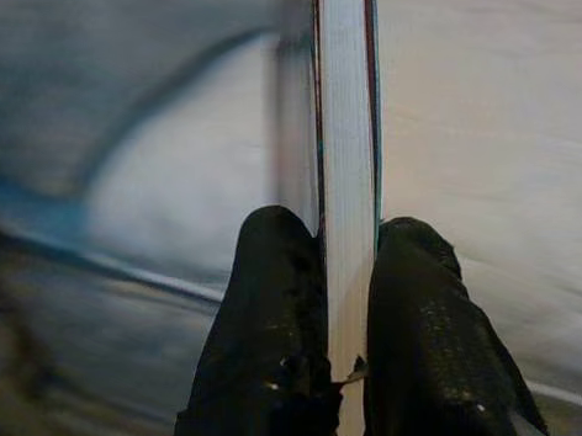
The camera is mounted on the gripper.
1. What's the depth of the spot at pixel column 138, row 356 in this frame?
[1] 0.161 meters
[2] 0.091 meters
[3] 0.508 meters
[4] 0.286 meters
[3]
2. What's the depth of the spot at pixel column 53, row 327 in this frame?
[1] 4.505 meters
[2] 2.196 meters
[3] 1.070 meters
[4] 0.522 meters
[4]
3. What's the depth of the spot at pixel column 355, row 97 in this frame?
[1] 0.084 meters
[2] 0.152 meters
[1]
4. What's the depth of the spot at pixel column 395, row 287 in this frame?
[1] 0.072 meters
[2] 0.612 meters
[3] 0.299 meters
[4] 0.146 meters
[1]
5. What's the depth of the spot at pixel column 465, row 186 in this frame?
[1] 0.430 meters
[2] 0.198 meters
[3] 0.092 meters
[1]
6. What's the depth of the spot at pixel column 371, row 133 in this frame?
[1] 0.084 meters
[2] 0.163 meters
[1]
